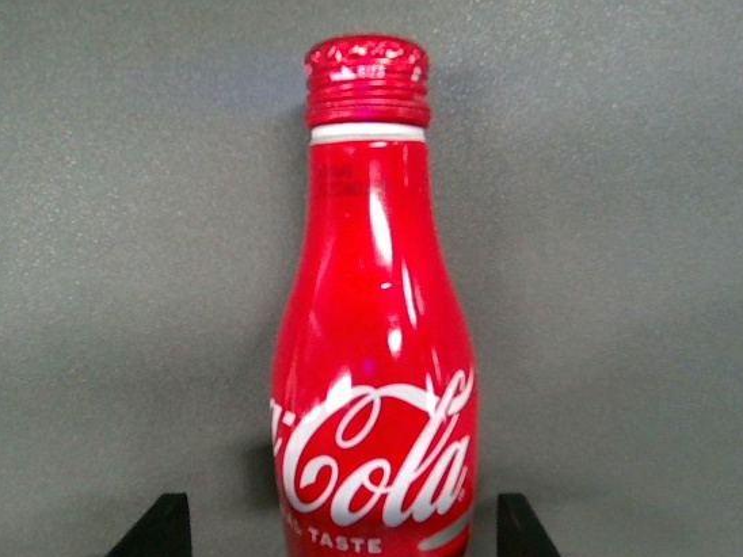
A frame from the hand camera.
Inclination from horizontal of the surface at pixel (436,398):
28°
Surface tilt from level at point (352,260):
19°
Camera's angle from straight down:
8°
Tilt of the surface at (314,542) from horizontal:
35°
